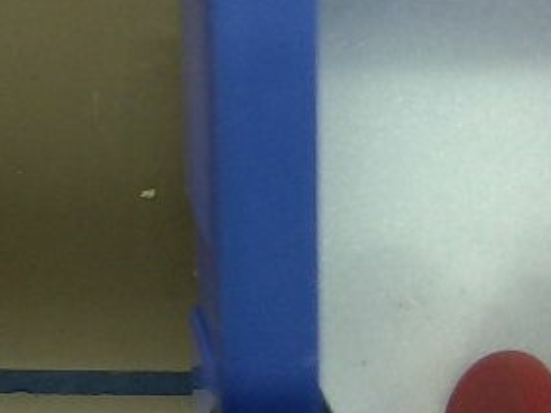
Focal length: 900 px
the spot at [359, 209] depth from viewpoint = 22.7 centimeters
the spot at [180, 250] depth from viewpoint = 34.3 centimeters
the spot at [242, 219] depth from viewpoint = 8.3 centimeters
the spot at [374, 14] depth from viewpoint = 21.3 centimeters
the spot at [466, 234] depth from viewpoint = 23.3 centimeters
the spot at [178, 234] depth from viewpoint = 34.1 centimeters
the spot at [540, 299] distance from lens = 24.1 centimeters
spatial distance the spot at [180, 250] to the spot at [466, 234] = 13.8 centimeters
